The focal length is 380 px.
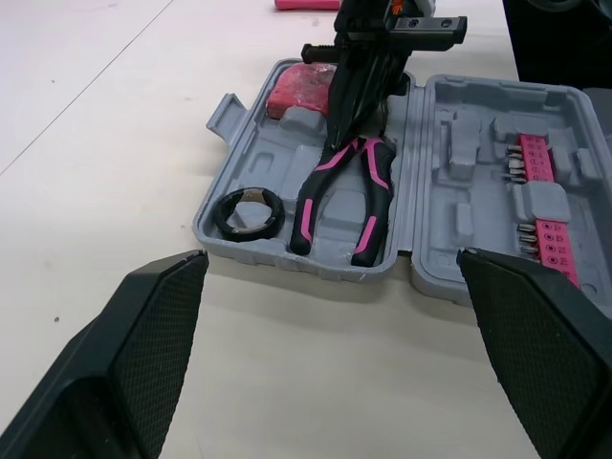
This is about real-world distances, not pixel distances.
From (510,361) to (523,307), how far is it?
0.56 inches

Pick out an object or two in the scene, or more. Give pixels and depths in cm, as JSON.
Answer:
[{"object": "black tape roll", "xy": [228, 211], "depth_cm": 24.1}]

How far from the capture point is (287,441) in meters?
0.171

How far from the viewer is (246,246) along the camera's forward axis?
0.696 feet

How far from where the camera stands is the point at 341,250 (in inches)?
8.79

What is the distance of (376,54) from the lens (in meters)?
0.242

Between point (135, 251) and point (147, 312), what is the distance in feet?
0.638

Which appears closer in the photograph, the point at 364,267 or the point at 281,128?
the point at 364,267

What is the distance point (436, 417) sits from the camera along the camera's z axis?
0.561 ft

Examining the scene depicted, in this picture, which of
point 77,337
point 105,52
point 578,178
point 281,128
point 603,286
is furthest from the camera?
point 105,52

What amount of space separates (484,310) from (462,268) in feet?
0.043

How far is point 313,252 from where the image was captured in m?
0.223

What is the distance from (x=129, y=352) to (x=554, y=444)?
7.5 cm

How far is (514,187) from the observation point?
0.232 meters

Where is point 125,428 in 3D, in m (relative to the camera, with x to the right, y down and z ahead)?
(-0.030, 0.034, 0.063)

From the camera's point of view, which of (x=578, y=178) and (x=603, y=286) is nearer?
(x=603, y=286)

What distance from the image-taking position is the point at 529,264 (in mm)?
79

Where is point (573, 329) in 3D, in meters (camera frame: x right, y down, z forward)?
(0.044, 0.017, 0.060)
